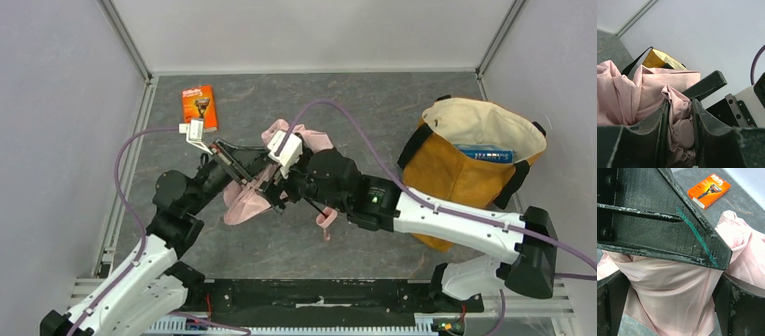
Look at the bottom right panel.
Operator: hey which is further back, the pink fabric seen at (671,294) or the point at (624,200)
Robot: The pink fabric seen at (671,294)
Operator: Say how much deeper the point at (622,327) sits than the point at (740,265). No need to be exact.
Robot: 0.23 m
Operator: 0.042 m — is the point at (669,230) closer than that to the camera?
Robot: No
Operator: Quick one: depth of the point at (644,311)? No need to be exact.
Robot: 0.13 m
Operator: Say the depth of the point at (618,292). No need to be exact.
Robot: 0.11 m
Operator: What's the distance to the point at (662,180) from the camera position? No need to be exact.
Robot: 0.08 m
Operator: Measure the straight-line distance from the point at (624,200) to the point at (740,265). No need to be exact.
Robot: 0.10 m
